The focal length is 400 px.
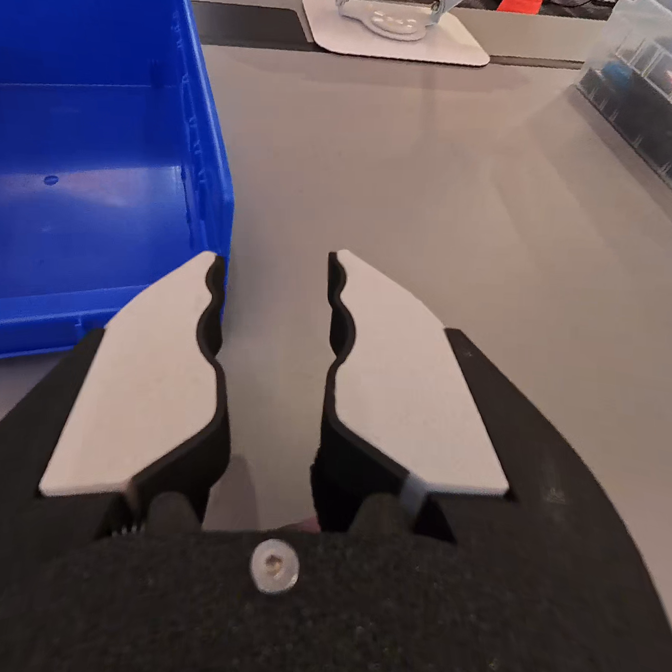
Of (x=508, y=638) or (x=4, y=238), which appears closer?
(x=508, y=638)

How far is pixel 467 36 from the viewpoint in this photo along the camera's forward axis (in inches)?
20.66

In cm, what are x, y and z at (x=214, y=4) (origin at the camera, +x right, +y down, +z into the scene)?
(-15.2, -41.9, 44.4)

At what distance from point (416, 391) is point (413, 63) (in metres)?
0.512

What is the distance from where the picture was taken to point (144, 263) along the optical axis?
237 mm

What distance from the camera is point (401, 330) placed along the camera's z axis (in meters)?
0.095

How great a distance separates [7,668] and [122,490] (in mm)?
22

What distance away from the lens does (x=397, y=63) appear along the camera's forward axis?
0.452 metres

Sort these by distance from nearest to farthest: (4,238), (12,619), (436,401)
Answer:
(12,619), (436,401), (4,238)

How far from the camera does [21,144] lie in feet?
0.852

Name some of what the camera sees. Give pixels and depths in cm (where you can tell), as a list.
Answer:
- big blue plastic bin (205, 128): 17.4 cm
- clear plastic box (658, 117)

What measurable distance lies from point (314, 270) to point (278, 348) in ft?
0.214

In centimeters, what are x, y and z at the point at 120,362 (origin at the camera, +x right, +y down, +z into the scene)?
(-4.5, 0.5, 7.9)

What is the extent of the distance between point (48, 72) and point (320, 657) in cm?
43.2

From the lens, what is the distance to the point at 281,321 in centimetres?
24.4

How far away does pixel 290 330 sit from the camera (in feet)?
0.796

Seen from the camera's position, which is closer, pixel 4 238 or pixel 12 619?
pixel 12 619

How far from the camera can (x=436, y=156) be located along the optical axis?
0.370 m
